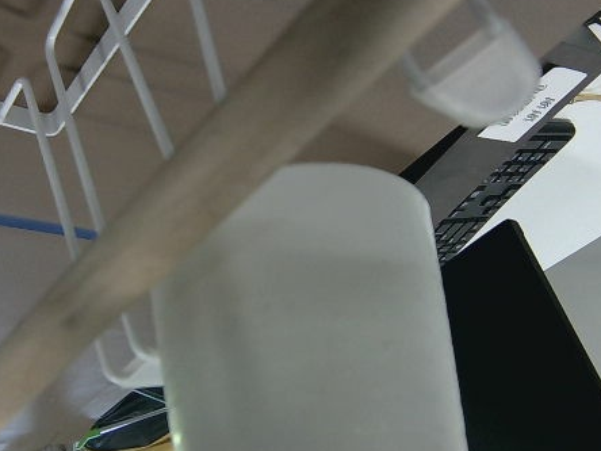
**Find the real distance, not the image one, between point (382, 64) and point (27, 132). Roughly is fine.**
A straight line from point (382, 64) to point (27, 132) would be 11 inches long.

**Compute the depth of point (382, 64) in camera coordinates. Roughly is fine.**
The camera is separated from point (382, 64) by 3 inches.

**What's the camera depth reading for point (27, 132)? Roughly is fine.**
The depth of point (27, 132) is 12 inches.

